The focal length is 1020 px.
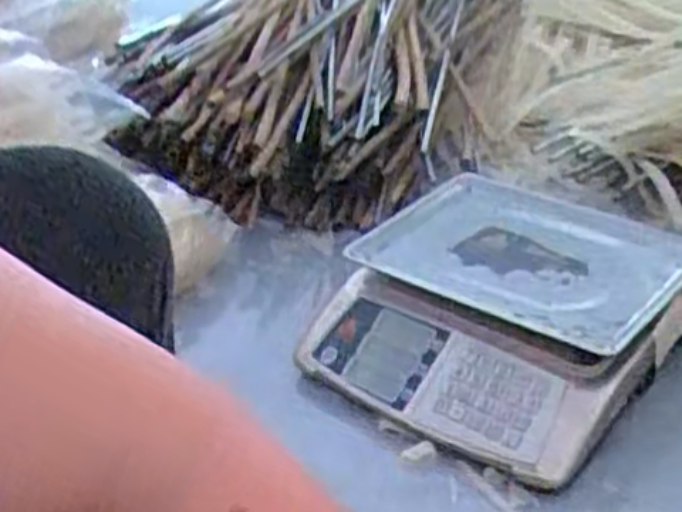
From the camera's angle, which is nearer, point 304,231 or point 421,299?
point 421,299

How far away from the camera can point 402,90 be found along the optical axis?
1.586 metres

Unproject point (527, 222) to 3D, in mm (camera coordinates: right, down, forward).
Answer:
(217, -39, 1177)

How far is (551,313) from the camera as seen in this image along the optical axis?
3.401 ft

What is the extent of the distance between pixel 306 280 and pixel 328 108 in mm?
250

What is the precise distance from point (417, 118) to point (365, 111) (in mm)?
127

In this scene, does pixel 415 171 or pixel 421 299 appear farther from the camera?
pixel 415 171

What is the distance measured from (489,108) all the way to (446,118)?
0.070m

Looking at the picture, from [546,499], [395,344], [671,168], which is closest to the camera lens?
[546,499]

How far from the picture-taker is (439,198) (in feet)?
4.044

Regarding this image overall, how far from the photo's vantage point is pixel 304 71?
1603 millimetres

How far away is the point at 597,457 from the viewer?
0.945 meters

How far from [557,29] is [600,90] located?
47.3 centimetres

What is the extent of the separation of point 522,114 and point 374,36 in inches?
10.74

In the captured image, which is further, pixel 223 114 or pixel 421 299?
pixel 223 114

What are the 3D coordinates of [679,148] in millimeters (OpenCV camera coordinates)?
(445, -141, 1320)

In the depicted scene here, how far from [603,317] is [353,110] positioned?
0.525 m

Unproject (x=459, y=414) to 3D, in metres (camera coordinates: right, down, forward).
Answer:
(0.118, 0.157, 1.011)

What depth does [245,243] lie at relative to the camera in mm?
1390

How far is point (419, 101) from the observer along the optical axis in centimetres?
154.1

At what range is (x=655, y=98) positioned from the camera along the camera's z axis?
4.383 ft

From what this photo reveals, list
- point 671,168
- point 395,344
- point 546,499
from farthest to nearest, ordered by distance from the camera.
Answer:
point 671,168
point 395,344
point 546,499

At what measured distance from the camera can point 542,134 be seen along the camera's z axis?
1.524 metres
